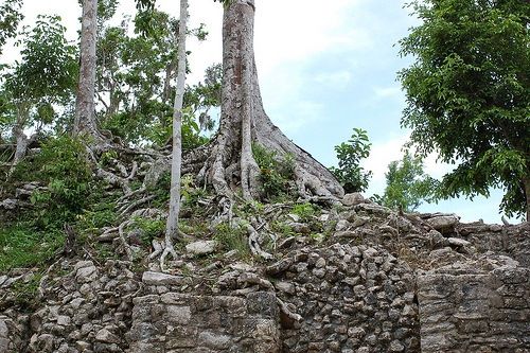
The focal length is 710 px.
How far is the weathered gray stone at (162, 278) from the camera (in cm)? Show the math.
Endpoints: (142, 276), (182, 281)
Actual size ≈ 32.8 cm
Size in pixels = √((182 - 142)² + (281 - 276)²) = 40 px
Depth = focal length × actual size / size in pixels = 710 × 32.8 / 40 = 582.2 cm
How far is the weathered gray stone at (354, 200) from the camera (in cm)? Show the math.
Endpoints: (342, 201), (364, 197)
Actual size ≈ 23.4 cm
Size in pixels = √((364 - 342)² + (201 - 197)²) = 22 px
Depth = focal length × actual size / size in pixels = 710 × 23.4 / 22 = 755.2 cm
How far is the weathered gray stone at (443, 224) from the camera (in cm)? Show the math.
Endpoints: (427, 221), (459, 220)
Actual size ≈ 30.6 cm
Size in pixels = √((459 - 427)² + (221 - 220)²) = 32 px
Depth = focal length × actual size / size in pixels = 710 × 30.6 / 32 = 678.9 cm
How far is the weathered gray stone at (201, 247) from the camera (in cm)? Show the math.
Endpoints: (185, 247), (216, 247)
Actual size ≈ 27.6 cm
Size in pixels = 216 - 185 = 31 px
Depth = focal length × actual size / size in pixels = 710 × 27.6 / 31 = 632.1 cm
